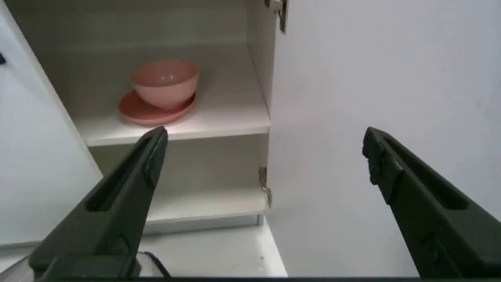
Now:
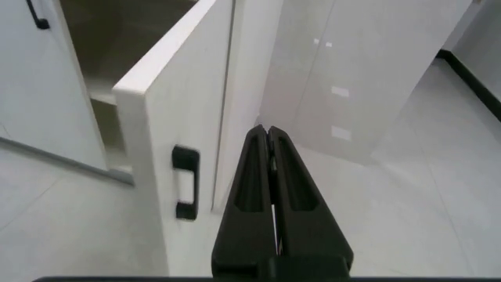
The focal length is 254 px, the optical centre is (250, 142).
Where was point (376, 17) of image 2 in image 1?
out of view
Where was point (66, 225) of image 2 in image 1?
out of view
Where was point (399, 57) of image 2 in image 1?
out of view
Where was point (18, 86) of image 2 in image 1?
out of view
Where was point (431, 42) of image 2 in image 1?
out of view
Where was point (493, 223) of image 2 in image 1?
out of view
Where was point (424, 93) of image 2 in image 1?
hidden
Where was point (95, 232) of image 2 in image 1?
out of view
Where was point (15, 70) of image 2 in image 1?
out of view
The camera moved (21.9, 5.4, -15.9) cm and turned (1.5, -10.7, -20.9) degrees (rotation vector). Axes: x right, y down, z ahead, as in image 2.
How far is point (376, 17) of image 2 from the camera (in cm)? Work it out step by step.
Same point in image 1: out of view, so can't triangulate
Depth ≈ 89.3 cm
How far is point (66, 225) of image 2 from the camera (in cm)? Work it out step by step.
Same point in image 1: out of view, so can't triangulate
Depth ≈ 80.1 cm
